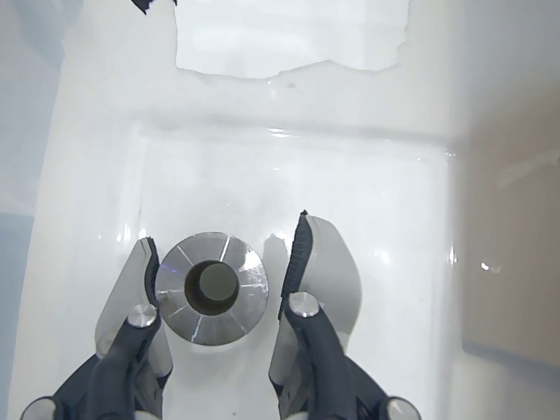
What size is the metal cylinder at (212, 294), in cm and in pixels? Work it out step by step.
True span: about 3.7 cm
Opposite edges: (201, 233), (222, 344)
Span in pixels = sqrt((222 - 201)^2 + (344 - 233)^2) = 113 px
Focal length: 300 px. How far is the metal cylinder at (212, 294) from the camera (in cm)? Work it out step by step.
Distance = focal length * true span / span in pixels = 300 * 3.7 / 113 = 9.8 cm
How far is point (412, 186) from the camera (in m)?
0.150
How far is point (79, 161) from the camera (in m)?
0.151
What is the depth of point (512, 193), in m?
0.120
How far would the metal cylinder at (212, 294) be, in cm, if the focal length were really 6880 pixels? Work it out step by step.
Distance = focal length * true span / span in pixels = 6880 * 3.7 / 113 = 225.3 cm
